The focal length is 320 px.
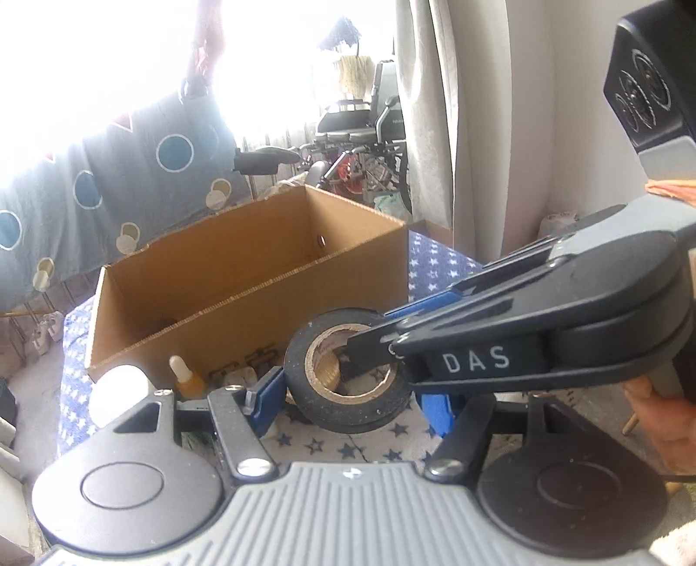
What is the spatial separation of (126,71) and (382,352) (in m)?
1.929

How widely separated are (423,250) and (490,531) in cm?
45.9

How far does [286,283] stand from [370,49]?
2.235 metres

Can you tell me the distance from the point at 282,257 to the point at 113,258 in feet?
5.235

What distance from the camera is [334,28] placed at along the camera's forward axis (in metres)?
1.305

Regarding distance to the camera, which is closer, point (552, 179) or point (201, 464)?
point (201, 464)

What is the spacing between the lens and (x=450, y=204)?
4.191 feet

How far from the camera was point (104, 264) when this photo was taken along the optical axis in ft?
4.726

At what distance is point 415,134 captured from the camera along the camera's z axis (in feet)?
3.802

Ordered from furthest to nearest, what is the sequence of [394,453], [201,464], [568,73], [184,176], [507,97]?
[184,176]
[568,73]
[507,97]
[394,453]
[201,464]

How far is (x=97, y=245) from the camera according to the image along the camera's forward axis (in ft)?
4.507

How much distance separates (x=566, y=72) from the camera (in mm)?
1001

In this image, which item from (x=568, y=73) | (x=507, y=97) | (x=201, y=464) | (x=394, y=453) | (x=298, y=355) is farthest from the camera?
(x=568, y=73)

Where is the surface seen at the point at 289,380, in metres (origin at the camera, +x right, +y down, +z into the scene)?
(-0.028, 0.039, 0.143)

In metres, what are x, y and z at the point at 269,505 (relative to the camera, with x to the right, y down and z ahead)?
(-0.015, 0.039, 0.049)

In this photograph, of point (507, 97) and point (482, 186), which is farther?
point (482, 186)

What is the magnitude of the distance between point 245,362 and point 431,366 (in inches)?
8.30

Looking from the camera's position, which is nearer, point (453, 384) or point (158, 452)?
point (158, 452)

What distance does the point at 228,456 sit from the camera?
0.200ft

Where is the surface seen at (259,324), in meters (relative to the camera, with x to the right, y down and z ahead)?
(-0.074, 0.024, 0.256)

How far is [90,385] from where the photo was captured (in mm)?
309

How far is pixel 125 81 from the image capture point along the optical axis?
109.9 cm

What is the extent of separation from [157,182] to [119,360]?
5.625 feet
